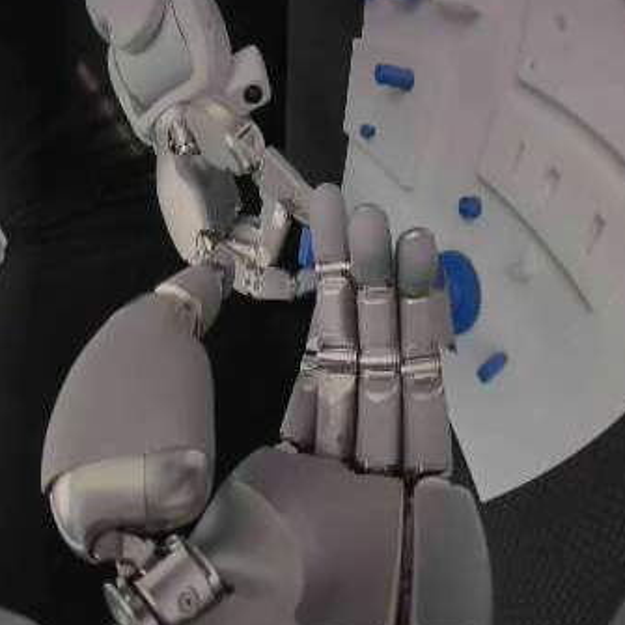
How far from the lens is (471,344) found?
19.4 centimetres

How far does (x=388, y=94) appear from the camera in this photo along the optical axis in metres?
0.217

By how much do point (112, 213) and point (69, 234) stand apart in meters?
0.284

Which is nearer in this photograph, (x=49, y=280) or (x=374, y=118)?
(x=374, y=118)

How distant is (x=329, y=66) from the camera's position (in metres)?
0.336

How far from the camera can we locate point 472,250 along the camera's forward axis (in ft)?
0.597

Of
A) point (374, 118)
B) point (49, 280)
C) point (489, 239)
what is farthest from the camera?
point (49, 280)

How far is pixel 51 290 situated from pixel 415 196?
1.400 metres

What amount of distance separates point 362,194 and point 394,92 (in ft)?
0.420

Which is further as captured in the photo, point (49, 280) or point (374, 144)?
point (49, 280)

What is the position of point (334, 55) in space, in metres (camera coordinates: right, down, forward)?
(0.048, -0.314, 0.312)

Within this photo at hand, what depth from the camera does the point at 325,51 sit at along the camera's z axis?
33.3 cm

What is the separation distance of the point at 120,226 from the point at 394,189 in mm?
1331

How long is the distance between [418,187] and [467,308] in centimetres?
10.5

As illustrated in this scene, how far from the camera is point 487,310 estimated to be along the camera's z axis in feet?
0.576

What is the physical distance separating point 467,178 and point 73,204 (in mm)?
1694

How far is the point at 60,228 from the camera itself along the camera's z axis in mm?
950

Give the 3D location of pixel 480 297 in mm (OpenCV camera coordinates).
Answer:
(135, -8, 180)

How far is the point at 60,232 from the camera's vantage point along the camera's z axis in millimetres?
936

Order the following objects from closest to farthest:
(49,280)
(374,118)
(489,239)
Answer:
(489,239)
(374,118)
(49,280)

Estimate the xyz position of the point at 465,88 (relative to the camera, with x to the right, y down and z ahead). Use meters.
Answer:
(0.125, -0.134, 0.149)

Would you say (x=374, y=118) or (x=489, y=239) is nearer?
(x=489, y=239)

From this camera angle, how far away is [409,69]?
0.597 feet
